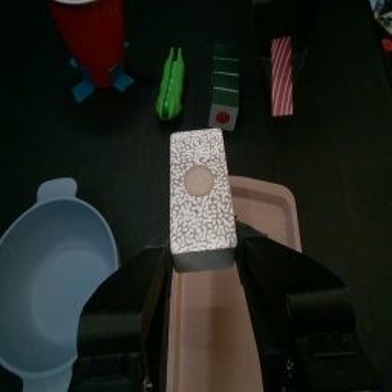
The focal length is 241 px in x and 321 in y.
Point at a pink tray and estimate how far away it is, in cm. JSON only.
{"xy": [221, 325], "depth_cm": 26.5}
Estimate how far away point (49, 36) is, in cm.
38.8
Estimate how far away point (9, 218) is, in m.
0.29
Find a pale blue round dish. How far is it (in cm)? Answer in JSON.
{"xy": [54, 283], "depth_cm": 26.4}
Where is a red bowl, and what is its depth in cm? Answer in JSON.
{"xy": [92, 31], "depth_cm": 28.1}
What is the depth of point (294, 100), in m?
0.37
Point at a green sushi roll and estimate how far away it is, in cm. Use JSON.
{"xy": [172, 80], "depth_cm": 33.5}
